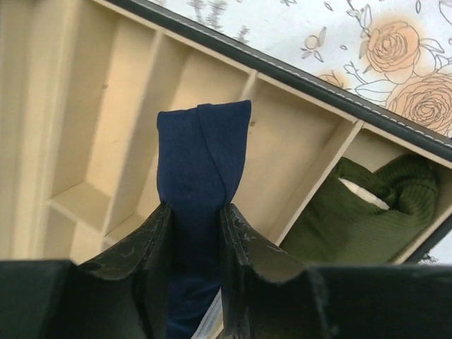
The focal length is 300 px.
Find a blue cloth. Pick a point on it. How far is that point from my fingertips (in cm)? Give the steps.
Where the fingertips would meet: pixel (200, 211), depth ≈ 14.9 cm
Blue cloth: pixel (202, 131), depth ≈ 13.3 cm
Ahead = object depth − fingertip depth = 13.3 − 14.9 = -1.6 cm
Right of the fingertips ≈ 0.1 cm
Down from the fingertips ≈ -3.7 cm
Total distance = √(ahead² + right² + down²) = √((-1.6)² + 0.1² + (-3.7)²) = 4.0 cm
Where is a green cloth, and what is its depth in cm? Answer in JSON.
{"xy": [345, 232], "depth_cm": 15.8}
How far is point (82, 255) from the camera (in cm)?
31.6
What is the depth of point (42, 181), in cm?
24.7
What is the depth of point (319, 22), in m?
0.180
